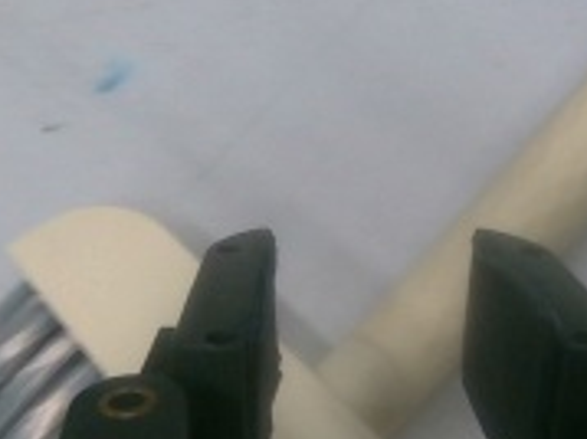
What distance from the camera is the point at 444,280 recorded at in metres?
0.152

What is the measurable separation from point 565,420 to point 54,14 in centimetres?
20.5

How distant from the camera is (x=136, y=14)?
0.221m

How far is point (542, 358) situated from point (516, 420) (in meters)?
0.010

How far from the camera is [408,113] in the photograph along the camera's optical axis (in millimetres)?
185

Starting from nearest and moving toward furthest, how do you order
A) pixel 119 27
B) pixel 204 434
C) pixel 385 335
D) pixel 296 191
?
pixel 204 434 < pixel 385 335 < pixel 296 191 < pixel 119 27

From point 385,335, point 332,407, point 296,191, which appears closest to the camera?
point 332,407

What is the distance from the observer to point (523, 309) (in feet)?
0.277

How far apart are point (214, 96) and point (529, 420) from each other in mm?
142

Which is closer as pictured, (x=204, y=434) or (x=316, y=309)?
(x=204, y=434)

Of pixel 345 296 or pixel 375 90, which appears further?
pixel 375 90

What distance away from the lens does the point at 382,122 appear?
0.185 metres

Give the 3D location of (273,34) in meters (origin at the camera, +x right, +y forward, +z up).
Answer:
(-0.005, 0.207, 0.052)

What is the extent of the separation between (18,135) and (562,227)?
0.150m

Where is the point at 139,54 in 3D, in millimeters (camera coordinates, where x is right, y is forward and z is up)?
(-45, 214, 48)

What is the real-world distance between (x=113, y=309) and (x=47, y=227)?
2.8 centimetres

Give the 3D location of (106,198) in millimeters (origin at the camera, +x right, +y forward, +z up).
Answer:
(-49, 192, 5)

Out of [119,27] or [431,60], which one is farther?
[119,27]

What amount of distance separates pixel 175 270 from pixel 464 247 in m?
0.063

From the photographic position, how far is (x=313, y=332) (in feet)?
0.531

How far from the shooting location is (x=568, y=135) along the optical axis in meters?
0.155

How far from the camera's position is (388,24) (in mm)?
200

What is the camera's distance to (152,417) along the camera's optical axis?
0.068 meters
